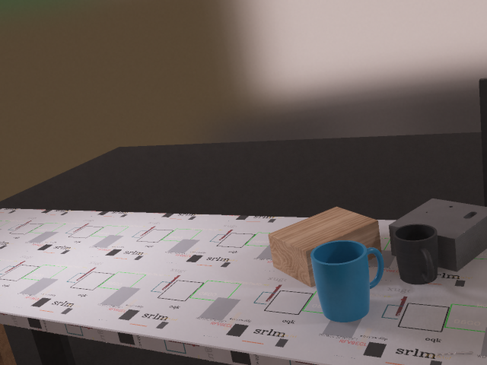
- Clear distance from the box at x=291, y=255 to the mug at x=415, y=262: 73 mm
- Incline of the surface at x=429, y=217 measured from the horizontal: 0 deg
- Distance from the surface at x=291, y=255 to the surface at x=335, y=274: 185 mm
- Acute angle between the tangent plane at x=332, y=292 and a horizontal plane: 87 deg
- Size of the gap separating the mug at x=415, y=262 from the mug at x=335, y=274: 40 mm
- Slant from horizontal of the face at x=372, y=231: 90 deg
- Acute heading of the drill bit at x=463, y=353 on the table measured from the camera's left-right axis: 9 deg
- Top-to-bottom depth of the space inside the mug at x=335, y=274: 97 mm
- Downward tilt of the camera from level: 17 deg
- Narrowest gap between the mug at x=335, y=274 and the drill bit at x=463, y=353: 138 mm
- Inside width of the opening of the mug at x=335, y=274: 79 mm
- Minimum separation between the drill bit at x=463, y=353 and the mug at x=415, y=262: 156 mm
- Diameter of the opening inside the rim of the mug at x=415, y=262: 64 mm
